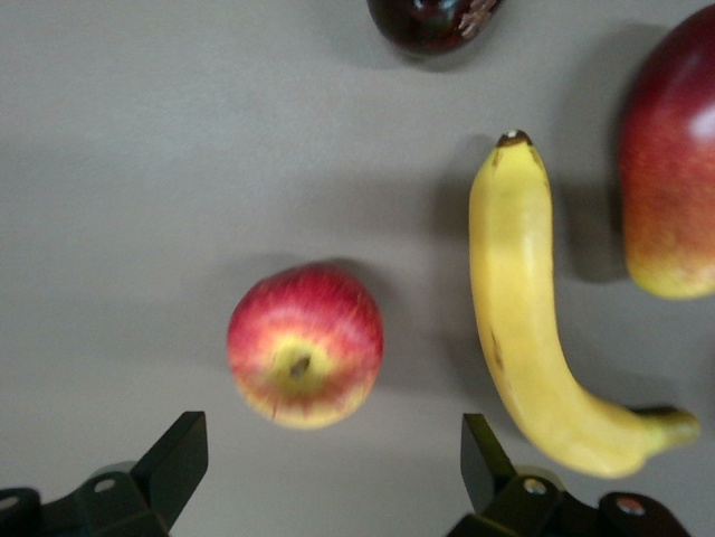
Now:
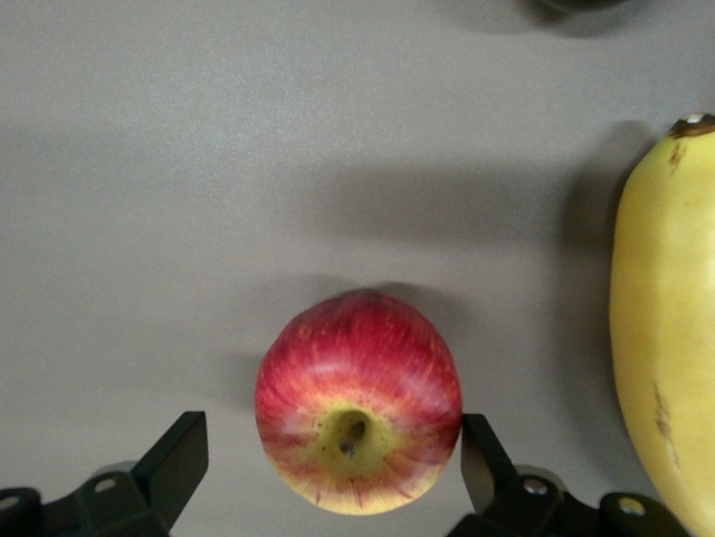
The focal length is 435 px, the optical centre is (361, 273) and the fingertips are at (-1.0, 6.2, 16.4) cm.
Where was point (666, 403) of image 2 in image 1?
[499, 343]
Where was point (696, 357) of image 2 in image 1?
[515, 307]
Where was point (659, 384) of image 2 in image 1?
[493, 328]
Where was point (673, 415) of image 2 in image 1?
[504, 352]
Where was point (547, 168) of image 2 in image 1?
[421, 169]
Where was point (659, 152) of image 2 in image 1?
[488, 158]
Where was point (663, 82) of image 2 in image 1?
[496, 105]
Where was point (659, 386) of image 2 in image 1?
[494, 330]
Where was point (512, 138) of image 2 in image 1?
[393, 146]
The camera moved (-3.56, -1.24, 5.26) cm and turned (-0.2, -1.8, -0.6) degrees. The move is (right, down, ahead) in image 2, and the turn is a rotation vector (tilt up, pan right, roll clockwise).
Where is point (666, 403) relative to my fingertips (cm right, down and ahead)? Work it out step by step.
Same point in image 1: (499, 343)
Lens distortion: small
Corrected for the turn = (499, 343) rotated by (0.2, 1.8, 0.6) degrees = (513, 344)
Shift in x = 513 - 666 = -153 px
Pixels from centre = 513 - 361 = 152 px
Depth = (focal length * move right - pixels from centre * move ahead) / shift = (435 * (-3.56) - 152 * 5.26) / (-153) = (-1548.6 - 799.52) / (-153) = -2348.12 / (-153) = 15.3 cm
Right of the camera: about 10.9 cm
Down from the camera: about 4.7 cm
Offset = (right, down, depth) - fingertips = (10.9, 4.7, 15.3) - (-1.0, 6.2, 16.4) = (11.9, -1.5, -1.1) cm
Between the fingers? no
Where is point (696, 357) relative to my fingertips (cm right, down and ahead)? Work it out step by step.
Same point in image 1: (515, 307)
Lens distortion: small
Corrected for the turn = (515, 307) rotated by (0.2, 1.8, 0.6) degrees = (530, 308)
Shift in x = 530 - 696 = -166 px
Pixels from centre = 530 - 361 = 169 px
Depth = (focal length * move right - pixels from centre * move ahead) / shift = (435 * (-3.56) - 169 * 5.26) / (-166) = (-1548.6 - 888.94) / (-166) = -2437.54 / (-166) = 14.7 cm
Right of the camera: about 11.5 cm
Down from the camera: about 2.9 cm
Offset = (right, down, depth) - fingertips = (11.5, 2.9, 14.7) - (-1.0, 6.2, 16.4) = (12.5, -3.3, -1.7) cm
Between the fingers? no
